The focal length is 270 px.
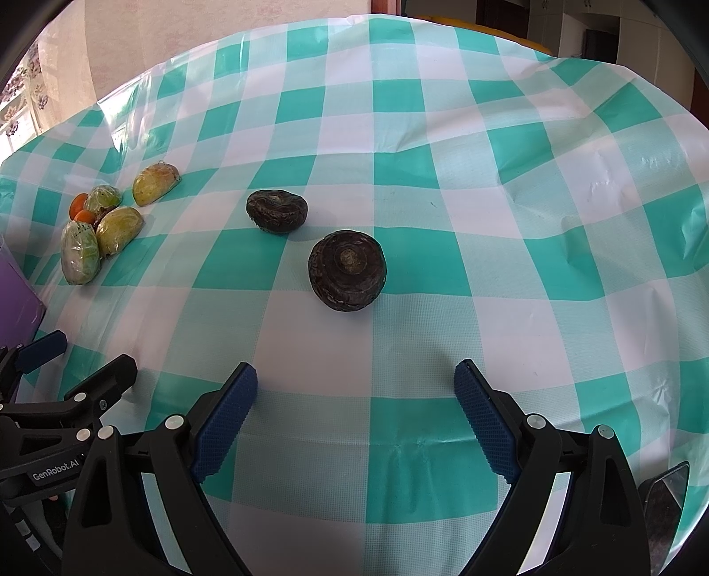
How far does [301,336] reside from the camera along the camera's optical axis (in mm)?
134

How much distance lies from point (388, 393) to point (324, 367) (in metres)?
0.032

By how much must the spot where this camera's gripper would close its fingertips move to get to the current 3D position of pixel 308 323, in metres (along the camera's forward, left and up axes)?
(0.009, 0.026, 0.022)

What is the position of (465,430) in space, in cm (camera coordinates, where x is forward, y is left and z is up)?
(10.3, -4.8, -6.0)

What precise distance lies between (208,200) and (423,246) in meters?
0.194

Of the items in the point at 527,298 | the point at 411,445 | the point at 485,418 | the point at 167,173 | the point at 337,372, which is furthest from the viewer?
the point at 167,173

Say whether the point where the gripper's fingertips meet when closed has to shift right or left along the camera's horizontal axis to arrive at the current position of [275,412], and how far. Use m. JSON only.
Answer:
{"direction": "left", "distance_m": 0.037}

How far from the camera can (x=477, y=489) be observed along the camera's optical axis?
0.085m

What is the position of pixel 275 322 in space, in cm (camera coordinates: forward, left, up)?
(13.9, 4.3, -1.5)

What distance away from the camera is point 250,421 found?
0.352 ft

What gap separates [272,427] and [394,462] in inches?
2.14

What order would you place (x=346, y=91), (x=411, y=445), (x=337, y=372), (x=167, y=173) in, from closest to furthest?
(x=411, y=445), (x=337, y=372), (x=167, y=173), (x=346, y=91)

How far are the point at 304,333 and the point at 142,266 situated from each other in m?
0.155

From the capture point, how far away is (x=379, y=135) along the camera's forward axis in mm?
247

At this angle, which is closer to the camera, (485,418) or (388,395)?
(485,418)

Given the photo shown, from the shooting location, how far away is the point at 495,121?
191mm

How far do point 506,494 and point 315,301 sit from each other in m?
0.137

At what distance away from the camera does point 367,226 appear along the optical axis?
18.4cm

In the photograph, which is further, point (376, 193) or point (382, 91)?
point (382, 91)

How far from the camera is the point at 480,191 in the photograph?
0.208 meters

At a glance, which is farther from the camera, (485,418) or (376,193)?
(376,193)

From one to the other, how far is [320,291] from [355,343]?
0.030 meters

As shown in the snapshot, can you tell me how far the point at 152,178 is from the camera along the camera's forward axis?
0.218 metres

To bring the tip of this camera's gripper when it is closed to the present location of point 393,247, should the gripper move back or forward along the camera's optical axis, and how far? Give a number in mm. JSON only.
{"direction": "forward", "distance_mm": 41}

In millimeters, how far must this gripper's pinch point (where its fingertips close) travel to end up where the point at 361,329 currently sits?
20

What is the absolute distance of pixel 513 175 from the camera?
0.622 ft

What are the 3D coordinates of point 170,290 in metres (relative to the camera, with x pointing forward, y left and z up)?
(0.153, 0.125, 0.003)
